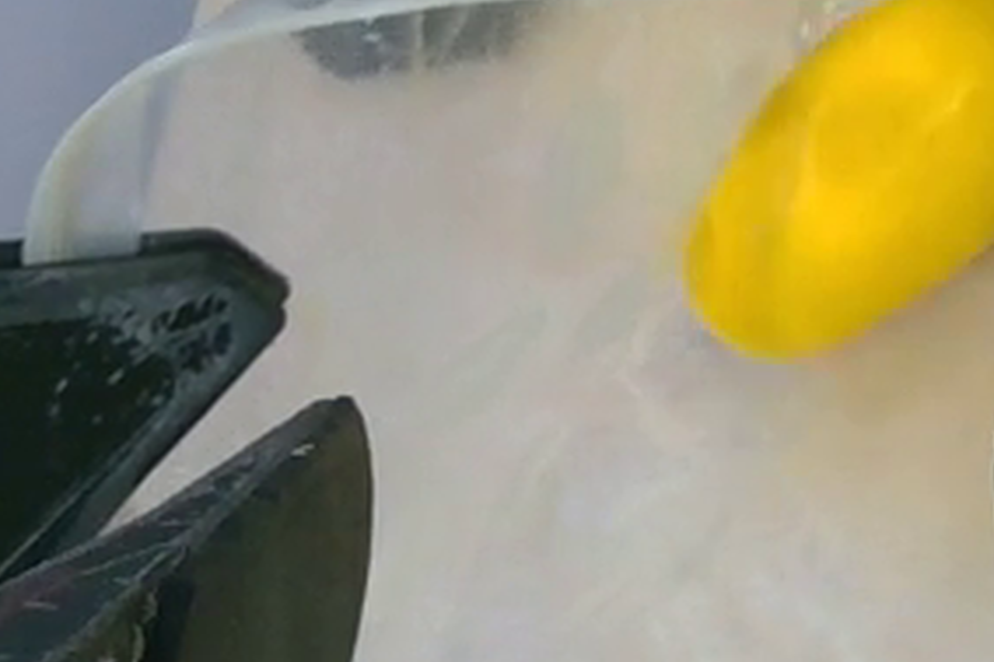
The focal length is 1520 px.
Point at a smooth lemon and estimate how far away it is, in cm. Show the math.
Location: (894, 152)
Edge pixels: (792, 71), (978, 257)
Span in the image = √((978 − 792)² + (257 − 71)²) = 263 px
Physical span ≈ 5.6 cm
Distance = focal length × physical span ÷ span in the image = 1520 × 5.6 ÷ 263 = 32.4 cm
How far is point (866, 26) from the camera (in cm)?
32.2
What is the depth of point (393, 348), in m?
0.527
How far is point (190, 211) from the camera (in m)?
0.668
